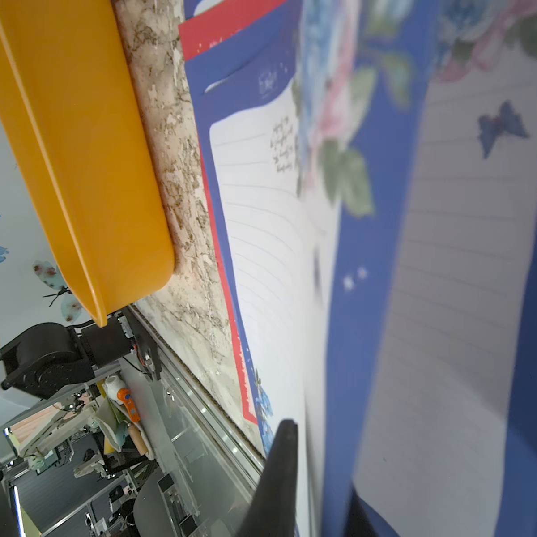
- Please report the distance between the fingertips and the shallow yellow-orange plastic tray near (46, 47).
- 244 millimeters.
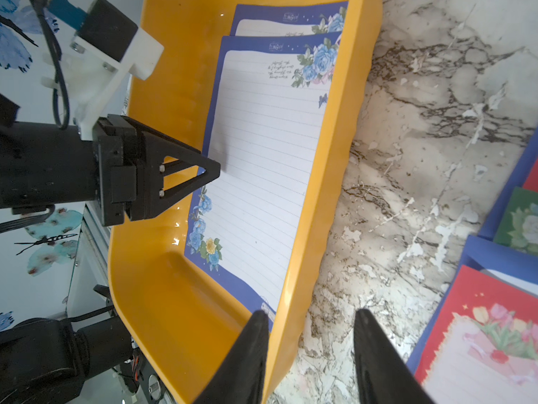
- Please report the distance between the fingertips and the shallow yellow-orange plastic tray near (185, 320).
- 220 millimeters.
